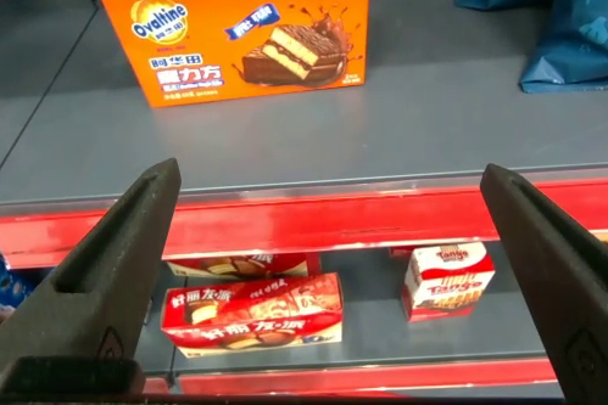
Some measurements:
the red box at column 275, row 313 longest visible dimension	0.239 metres
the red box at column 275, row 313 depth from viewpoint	0.525 metres
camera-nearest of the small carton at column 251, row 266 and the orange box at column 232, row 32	The orange box
